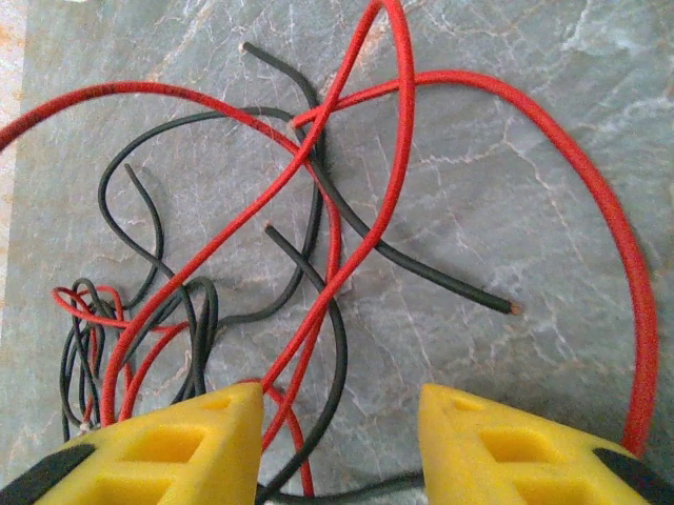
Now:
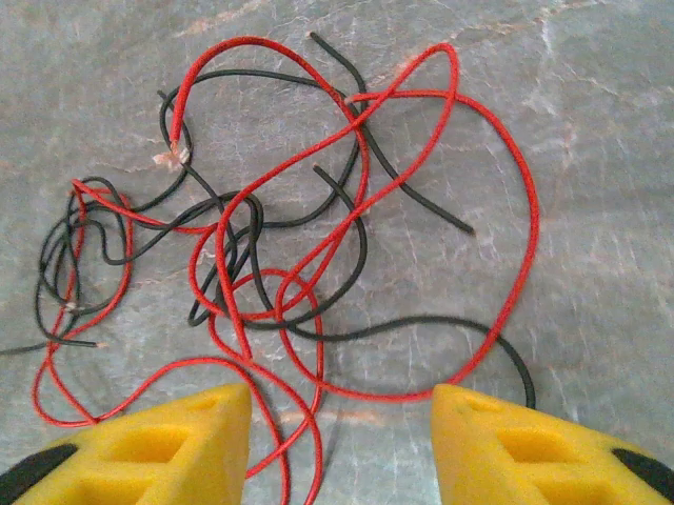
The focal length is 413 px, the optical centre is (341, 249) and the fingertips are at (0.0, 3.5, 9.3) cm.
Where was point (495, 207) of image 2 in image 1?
[548, 256]
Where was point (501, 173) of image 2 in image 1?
[547, 188]
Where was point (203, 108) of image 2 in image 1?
[165, 174]
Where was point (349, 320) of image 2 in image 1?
[351, 461]
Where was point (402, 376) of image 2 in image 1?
out of view
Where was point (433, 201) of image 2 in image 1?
[440, 261]
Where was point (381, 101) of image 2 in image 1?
[325, 115]
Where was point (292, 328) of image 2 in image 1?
[274, 495]
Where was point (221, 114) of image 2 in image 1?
[181, 176]
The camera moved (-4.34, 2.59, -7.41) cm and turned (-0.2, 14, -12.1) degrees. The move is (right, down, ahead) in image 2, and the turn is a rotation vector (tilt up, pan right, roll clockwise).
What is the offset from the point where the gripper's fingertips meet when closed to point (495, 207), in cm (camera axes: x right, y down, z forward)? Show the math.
Same point in image 1: (548, 256)
Lens distortion: small
Without the rotation = (548, 256) rotated by (0.2, -14, 12.1) degrees = (429, 284)
Disparity in y = 284 - 207 = 77 px
Pixels from centre = 284 - 249 = 35 px
Depth = (focal length × move down - pixels from centre × move ahead) / disparity = (413 × 2.59 - 35 × (-7.41)) / 77 = (1069.67 - (-259.35)) / 77 = 1329.02 / 77 = 17.3 cm
Right of the camera = (x - centre x) × depth / focal length = (495 - 341) × 17.3 / 413 = 6.5 cm
Down from the camera = (y - centre y) × depth / focal length = (207 - 249) × 17.3 / 413 = -1.8 cm
From the fingertips = (right, down, depth) - fingertips = (6.5, -1.8, 17.3) - (0.0, 3.5, 9.3) = (6.5, -5.3, 8.0) cm
If I closed now, would that point be between the fingertips? no
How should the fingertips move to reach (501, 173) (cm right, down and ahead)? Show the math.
Same point in image 1: (547, 188)
Lens distortion: small
Without the rotation = (547, 188) rotated by (0.2, -14, 12.1) degrees = (441, 223)
Disparity in x = 441 - 501 = -60 px
Pixels from centre = 441 - 341 = 100 px
Depth = (focal length × move right - pixels from centre × move ahead) / disparity = (413 × (-4.34) - 100 × (-7.41)) / (-60) = (-1792.42 - (-741)) / (-60) = -1051.42 / (-60) = 17.5 cm
Right of the camera = (x - centre x) × depth / focal length = (501 - 341) × 17.5 / 413 = 6.8 cm
Down from the camera = (y - centre y) × depth / focal length = (173 - 249) × 17.5 / 413 = -3.2 cm
From the fingertips = (right, down, depth) - fingertips = (6.8, -3.2, 17.5) - (0.0, 3.5, 9.3) = (6.8, -6.7, 8.2) cm
If I closed now, would that point be between the fingertips? no
